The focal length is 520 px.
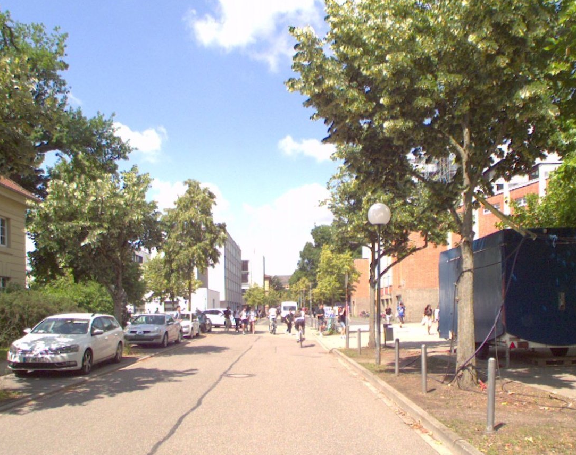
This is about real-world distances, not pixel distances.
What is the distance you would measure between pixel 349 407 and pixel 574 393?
335cm

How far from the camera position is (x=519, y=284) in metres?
11.2

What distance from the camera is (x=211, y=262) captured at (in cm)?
3246

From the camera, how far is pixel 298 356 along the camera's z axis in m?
16.8

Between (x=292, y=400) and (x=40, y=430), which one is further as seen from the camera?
(x=292, y=400)

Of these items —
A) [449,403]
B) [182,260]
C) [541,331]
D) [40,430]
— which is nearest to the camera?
[40,430]

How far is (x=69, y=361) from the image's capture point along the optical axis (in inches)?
453

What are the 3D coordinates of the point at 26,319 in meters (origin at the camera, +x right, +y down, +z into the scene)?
(-9.75, 3.37, 18.68)

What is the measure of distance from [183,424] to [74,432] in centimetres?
143

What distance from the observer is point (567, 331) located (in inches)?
435

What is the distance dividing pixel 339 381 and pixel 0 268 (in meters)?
22.4

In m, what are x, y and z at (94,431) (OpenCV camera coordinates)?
(-2.58, 2.66, 6.47)

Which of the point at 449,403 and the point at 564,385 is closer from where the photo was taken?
the point at 449,403

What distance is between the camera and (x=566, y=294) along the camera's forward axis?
441 inches

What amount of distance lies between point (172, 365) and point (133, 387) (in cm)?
413

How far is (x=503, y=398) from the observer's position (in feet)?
24.7

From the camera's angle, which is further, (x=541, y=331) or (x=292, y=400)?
(x=541, y=331)

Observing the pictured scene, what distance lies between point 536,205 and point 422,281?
29.9 m

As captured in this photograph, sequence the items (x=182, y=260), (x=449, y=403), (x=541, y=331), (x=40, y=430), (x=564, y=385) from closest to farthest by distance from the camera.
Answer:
(x=40, y=430)
(x=449, y=403)
(x=564, y=385)
(x=541, y=331)
(x=182, y=260)

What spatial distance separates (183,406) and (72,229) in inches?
403

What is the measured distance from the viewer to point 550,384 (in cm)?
843

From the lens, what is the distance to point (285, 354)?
1780cm

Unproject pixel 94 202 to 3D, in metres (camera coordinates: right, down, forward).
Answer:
(-6.19, -0.72, 16.64)
